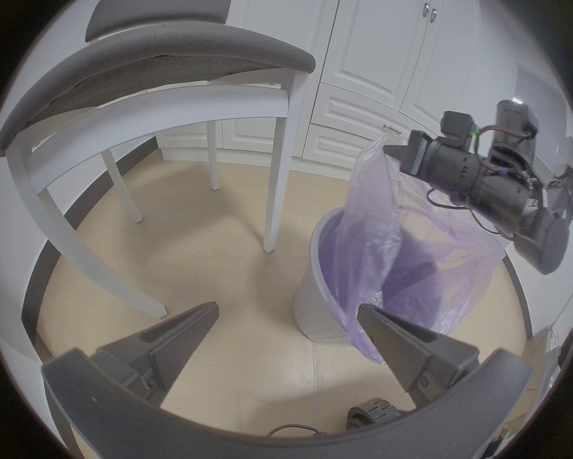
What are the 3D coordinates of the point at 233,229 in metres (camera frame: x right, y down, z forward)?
(-0.169, -0.002, 0.482)

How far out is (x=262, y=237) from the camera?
482mm

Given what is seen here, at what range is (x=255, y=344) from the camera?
0.285 metres

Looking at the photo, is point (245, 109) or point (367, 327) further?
point (245, 109)

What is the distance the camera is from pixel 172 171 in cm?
65.4

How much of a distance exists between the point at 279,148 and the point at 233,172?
21.94 inches

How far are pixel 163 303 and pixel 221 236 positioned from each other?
0.251 m

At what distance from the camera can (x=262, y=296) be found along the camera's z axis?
36.1cm

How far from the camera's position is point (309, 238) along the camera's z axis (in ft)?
1.687

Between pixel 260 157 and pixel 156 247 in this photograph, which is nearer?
pixel 156 247

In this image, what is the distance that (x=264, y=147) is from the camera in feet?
2.293

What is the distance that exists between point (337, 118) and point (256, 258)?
26.41 inches

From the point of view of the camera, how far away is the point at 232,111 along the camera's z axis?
0.456 ft

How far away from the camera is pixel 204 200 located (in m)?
0.550

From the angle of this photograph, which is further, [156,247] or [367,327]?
[156,247]

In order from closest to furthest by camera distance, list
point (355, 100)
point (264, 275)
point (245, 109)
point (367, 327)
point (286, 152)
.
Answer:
point (367, 327) → point (245, 109) → point (286, 152) → point (264, 275) → point (355, 100)

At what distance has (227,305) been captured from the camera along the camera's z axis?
331 mm

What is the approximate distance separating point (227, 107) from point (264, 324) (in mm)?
392

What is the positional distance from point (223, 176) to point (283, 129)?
56.2 cm

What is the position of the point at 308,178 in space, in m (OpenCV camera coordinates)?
(0.118, -0.272, 0.784)

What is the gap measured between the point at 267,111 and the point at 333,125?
595 millimetres

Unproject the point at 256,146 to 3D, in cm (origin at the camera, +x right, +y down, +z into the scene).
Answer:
(-14.7, -41.1, 69.5)

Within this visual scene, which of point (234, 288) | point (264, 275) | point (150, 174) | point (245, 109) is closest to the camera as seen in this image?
point (245, 109)
